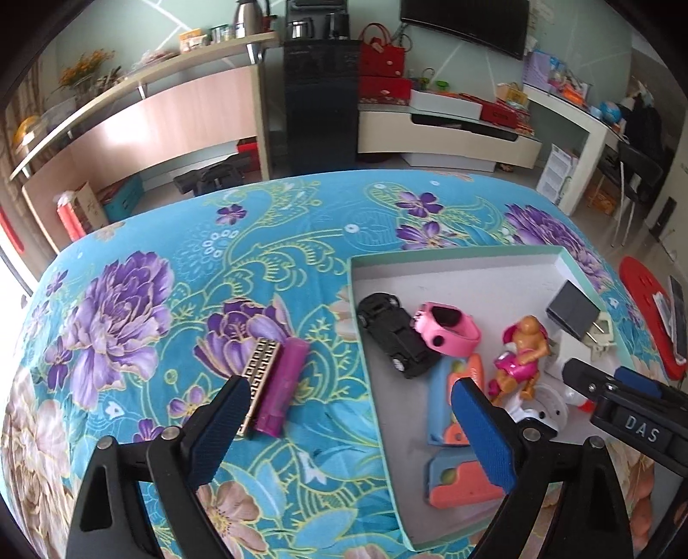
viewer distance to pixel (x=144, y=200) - 114.8 cm
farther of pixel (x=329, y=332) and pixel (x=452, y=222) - pixel (x=452, y=222)
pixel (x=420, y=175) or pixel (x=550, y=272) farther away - pixel (x=420, y=175)
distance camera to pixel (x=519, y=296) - 24.1 cm
